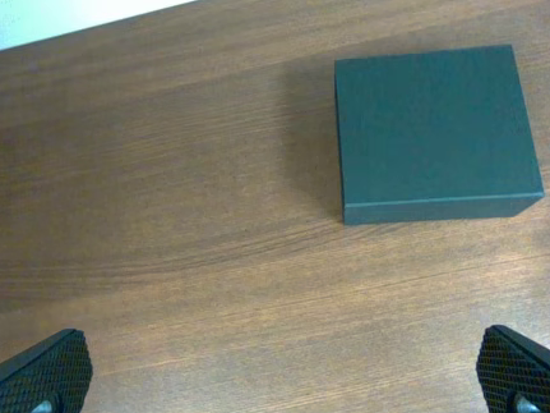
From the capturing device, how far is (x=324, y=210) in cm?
52.4

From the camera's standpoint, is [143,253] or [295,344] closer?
[295,344]

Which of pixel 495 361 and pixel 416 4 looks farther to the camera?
pixel 416 4

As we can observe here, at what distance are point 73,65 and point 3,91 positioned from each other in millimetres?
118

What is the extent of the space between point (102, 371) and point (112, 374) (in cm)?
1.4

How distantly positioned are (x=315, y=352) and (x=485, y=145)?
0.297 metres

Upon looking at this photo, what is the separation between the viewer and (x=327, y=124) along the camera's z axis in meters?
0.556

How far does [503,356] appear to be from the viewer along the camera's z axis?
85 millimetres

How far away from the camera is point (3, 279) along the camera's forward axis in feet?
1.852

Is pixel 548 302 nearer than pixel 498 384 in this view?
No

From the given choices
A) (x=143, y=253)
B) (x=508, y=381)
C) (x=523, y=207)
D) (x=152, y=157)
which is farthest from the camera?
(x=152, y=157)

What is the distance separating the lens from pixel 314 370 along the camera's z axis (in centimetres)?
47.5

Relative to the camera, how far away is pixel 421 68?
464mm

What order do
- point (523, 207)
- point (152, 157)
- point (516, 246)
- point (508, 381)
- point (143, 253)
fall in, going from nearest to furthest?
point (508, 381), point (523, 207), point (516, 246), point (143, 253), point (152, 157)

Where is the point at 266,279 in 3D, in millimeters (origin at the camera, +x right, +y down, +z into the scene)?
(-11, 89, 511)

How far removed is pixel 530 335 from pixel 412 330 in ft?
0.420

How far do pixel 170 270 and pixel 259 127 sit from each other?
0.223m

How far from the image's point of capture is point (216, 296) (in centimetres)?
51.5

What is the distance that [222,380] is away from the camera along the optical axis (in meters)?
0.486

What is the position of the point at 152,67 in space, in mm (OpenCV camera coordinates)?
(-183, -209, 624)

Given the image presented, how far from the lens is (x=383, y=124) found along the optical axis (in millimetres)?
453

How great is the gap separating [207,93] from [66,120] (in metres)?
0.215

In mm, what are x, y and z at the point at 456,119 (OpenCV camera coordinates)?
(197, -94, 443)
